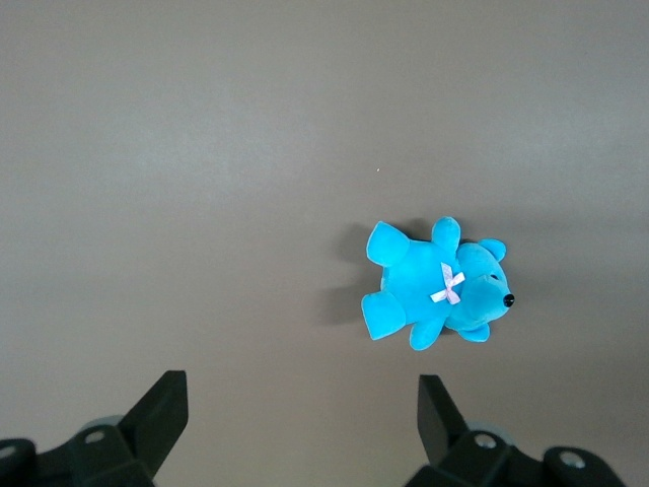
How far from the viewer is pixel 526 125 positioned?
0.508m

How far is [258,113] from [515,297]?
44.6 centimetres

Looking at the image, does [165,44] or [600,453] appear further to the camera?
[600,453]

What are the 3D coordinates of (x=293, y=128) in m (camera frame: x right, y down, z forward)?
(-0.045, -0.160, 0.520)

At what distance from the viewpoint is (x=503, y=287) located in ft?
1.593

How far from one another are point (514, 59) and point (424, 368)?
0.443m

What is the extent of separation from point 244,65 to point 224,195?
17.1 centimetres

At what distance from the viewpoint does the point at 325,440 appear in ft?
1.965

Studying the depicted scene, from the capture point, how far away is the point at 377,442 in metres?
0.596

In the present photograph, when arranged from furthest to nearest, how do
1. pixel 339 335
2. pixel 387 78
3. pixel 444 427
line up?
pixel 339 335
pixel 387 78
pixel 444 427

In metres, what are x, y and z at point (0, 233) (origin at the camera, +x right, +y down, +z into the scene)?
(-0.417, -0.019, 0.499)

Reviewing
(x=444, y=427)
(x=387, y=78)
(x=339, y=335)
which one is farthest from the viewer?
(x=339, y=335)

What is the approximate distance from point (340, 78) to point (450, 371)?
443 mm

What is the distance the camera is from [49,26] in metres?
0.508

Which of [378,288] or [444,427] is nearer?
[444,427]

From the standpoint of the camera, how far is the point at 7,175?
53.8 cm

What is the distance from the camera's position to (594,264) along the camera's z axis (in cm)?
53.6

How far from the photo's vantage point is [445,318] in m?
0.520

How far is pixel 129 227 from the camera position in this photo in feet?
1.806

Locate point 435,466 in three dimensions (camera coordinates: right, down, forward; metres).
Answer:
(0.025, 0.049, 0.089)

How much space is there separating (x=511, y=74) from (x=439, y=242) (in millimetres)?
232

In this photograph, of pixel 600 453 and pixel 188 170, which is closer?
pixel 188 170

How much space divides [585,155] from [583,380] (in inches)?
12.53
